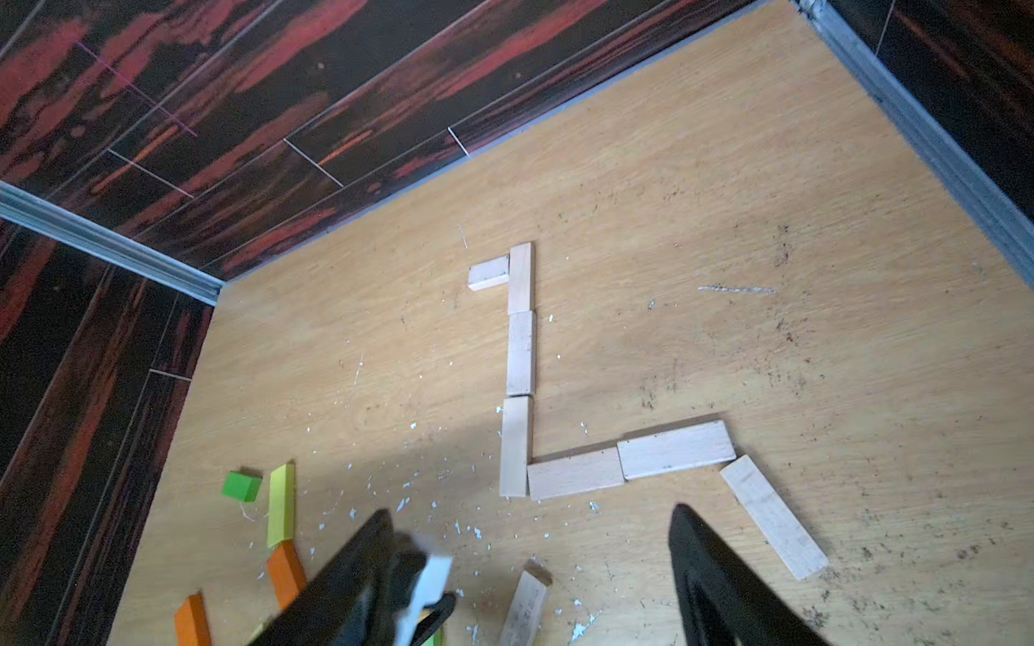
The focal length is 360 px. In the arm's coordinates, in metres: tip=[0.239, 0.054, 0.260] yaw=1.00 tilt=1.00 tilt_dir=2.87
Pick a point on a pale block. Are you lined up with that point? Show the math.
Pale block: pixel (770, 512)
Where the gripper would land if it went straight down: (652, 522)
Offset right in the picture ≈ 0.085 m
Offset up in the picture ≈ 0.007 m
Picture right, in the arm's axes = (cos(yaw), sin(yaw)) = (cos(1.00), sin(1.00)) = (0.540, 0.841)
Picture up, in the arm's axes = (-sin(yaw), cos(yaw)) = (-0.841, 0.540)
Move = offset right × picture right + offset up × picture up = 0.085 × (0.540, 0.841) + 0.007 × (-0.841, 0.540) = (0.040, 0.075) m
Target = tip + move = (0.239, 0.054) + (0.040, 0.075) = (0.279, 0.129) m
Distance to move = √(0.040² + 0.075²) = 0.085 m
Lined up (within 0.02 m)? 0.085 ≥ 0.02, so no
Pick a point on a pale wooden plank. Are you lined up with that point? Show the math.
Pale wooden plank: pixel (691, 447)
Where the gripper would land if it went straight down: (652, 522)
Offset right in the picture ≈ 0.039 m
Offset up in the picture ≈ 0.051 m
Picture right, in the arm's axes = (cos(yaw), sin(yaw)) = (cos(1.00), sin(1.00)) = (0.540, 0.841)
Picture up, in the arm's axes = (-sin(yaw), cos(yaw)) = (-0.841, 0.540)
Move = offset right × picture right + offset up × picture up = 0.039 × (0.540, 0.841) + 0.051 × (-0.841, 0.540) = (-0.022, 0.060) m
Target = tip + move = (0.239, 0.054) + (-0.022, 0.060) = (0.217, 0.114) m
Distance to move = √((-0.022)² + 0.060²) = 0.064 m
Lined up (within 0.02 m)? 0.064 ≥ 0.02, so no
